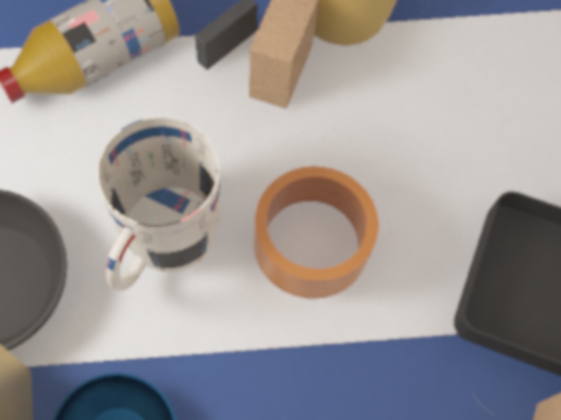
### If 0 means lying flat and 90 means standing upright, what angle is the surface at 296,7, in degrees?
approximately 0 deg

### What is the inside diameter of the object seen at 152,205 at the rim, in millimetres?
approximately 83 millimeters

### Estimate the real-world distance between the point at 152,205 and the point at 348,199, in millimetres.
approximately 160 millimeters

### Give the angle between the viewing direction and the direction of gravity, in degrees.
approximately 23 deg

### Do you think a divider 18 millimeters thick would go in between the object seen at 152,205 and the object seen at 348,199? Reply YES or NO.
YES

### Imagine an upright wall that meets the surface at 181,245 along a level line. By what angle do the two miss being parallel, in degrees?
approximately 2 deg

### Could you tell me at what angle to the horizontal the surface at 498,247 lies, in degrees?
approximately 0 deg

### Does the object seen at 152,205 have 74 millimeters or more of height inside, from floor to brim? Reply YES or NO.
YES

